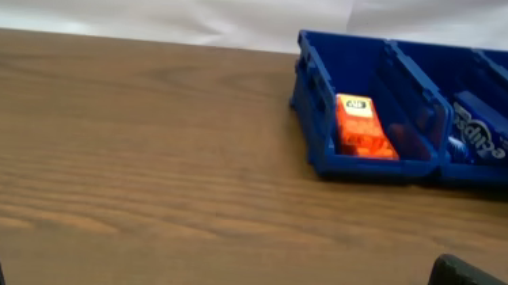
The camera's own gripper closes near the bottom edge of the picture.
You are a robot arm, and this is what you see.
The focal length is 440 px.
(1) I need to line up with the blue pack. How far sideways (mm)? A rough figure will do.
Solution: Right by 241 mm.
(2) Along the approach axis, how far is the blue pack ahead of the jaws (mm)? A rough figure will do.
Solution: ~294 mm.
